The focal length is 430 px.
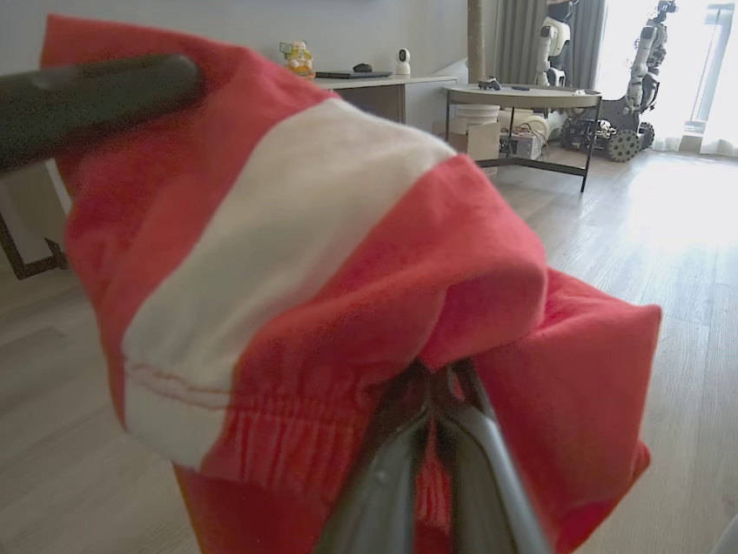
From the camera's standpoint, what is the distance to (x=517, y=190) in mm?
2253

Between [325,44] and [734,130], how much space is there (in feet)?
10.078

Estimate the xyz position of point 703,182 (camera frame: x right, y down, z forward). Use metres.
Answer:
(1.993, -0.567, 2.329)

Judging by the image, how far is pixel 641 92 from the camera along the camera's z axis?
9.062ft

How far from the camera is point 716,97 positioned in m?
2.916

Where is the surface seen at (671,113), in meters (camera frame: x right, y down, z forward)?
(2.421, -1.318, 3.163)

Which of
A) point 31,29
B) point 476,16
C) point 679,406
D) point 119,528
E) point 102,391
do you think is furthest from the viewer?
point 476,16

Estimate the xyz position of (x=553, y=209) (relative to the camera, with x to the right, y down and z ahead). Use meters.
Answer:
(0.877, -0.320, 1.966)

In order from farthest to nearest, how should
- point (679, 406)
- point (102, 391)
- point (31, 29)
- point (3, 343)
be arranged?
1. point (31, 29)
2. point (3, 343)
3. point (102, 391)
4. point (679, 406)

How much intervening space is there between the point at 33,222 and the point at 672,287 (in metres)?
2.083

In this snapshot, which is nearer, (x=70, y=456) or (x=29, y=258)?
(x=70, y=456)

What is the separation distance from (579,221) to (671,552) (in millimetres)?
1474

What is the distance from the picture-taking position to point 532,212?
1.923 metres

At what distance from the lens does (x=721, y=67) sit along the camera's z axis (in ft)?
9.374

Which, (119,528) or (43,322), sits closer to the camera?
(119,528)

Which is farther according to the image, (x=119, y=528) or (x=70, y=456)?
(x=70, y=456)

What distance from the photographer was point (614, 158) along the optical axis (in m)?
2.896

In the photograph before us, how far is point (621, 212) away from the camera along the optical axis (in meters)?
1.884

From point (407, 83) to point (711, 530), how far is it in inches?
83.86

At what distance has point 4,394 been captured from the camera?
1.018 metres

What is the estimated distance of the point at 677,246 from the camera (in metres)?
1.516

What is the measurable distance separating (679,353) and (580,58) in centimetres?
313.0

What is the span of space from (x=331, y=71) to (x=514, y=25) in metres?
1.999
